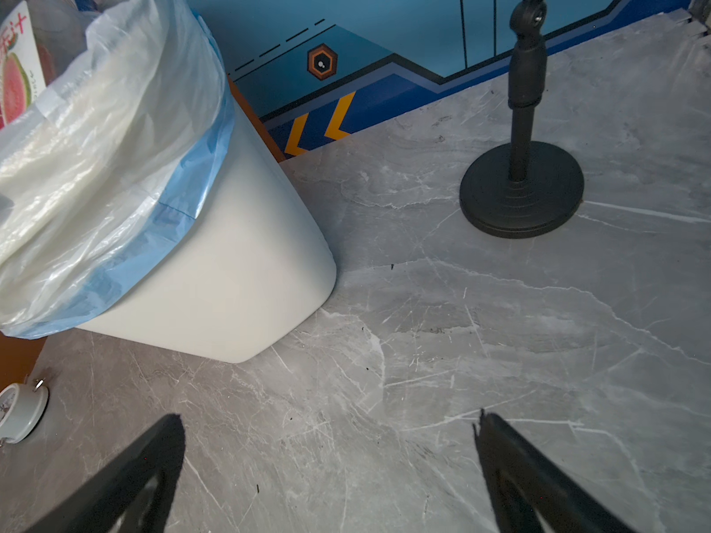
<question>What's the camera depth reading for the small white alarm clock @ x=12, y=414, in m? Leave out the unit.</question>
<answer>0.446</answer>
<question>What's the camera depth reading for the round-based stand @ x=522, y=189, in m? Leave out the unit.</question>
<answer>0.323</answer>
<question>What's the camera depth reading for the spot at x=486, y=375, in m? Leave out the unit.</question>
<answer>0.282</answer>
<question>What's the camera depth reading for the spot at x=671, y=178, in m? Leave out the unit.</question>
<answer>0.299</answer>
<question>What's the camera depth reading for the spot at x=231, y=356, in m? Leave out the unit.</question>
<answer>0.341</answer>
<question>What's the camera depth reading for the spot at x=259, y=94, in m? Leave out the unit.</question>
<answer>0.452</answer>
